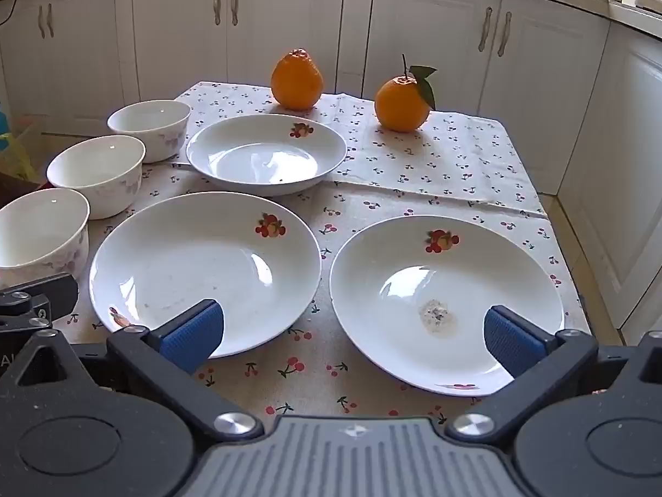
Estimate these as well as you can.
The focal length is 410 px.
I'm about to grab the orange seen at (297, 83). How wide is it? 3.1 in
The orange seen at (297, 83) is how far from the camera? 23.2 in
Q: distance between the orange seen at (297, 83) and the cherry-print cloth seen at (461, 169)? 10.8 in
